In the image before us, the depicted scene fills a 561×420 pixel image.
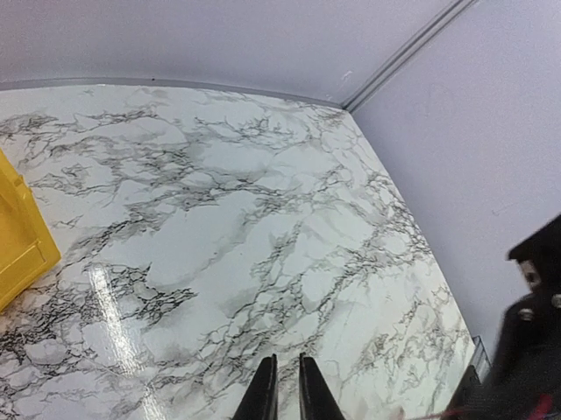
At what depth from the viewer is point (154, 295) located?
267mm

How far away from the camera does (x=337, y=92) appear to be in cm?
71.7

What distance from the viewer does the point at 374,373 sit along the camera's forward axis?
37.2 cm

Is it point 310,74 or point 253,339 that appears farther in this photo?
point 310,74

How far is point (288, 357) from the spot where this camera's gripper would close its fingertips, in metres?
0.25

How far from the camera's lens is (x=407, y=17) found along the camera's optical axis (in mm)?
527

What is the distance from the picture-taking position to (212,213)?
0.36 m

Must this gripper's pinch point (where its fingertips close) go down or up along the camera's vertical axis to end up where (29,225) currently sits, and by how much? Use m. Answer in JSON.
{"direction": "up", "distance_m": 0.045}

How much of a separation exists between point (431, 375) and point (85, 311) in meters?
0.54

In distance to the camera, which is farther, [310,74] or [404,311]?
[310,74]

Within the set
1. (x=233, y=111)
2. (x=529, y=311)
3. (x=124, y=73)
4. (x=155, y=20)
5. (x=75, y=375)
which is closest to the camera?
(x=529, y=311)

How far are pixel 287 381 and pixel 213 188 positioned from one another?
0.25 m

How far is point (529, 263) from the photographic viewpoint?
0.12 m

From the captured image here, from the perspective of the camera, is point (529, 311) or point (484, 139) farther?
point (484, 139)

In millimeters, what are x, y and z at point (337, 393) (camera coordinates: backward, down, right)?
(-324, 224, 64)

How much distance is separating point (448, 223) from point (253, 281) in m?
0.54

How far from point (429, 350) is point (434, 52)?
68.1 centimetres

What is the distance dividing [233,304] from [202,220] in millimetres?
105

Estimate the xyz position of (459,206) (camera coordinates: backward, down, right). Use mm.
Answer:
(-631, -21, 419)

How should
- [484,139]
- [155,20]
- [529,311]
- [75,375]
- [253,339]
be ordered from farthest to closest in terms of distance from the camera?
[484,139] → [155,20] → [253,339] → [75,375] → [529,311]

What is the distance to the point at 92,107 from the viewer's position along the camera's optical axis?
1.040ft

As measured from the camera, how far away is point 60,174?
0.849ft

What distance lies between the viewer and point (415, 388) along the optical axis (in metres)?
0.40

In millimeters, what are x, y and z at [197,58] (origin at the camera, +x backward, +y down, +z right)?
(-430, -262, -147)

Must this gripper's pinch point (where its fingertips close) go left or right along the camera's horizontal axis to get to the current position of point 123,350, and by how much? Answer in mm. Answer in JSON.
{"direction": "left", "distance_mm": 149}

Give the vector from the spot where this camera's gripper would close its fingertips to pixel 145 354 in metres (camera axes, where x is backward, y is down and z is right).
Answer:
(-0.140, 0.076, -0.132)

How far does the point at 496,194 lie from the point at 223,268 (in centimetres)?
61.1
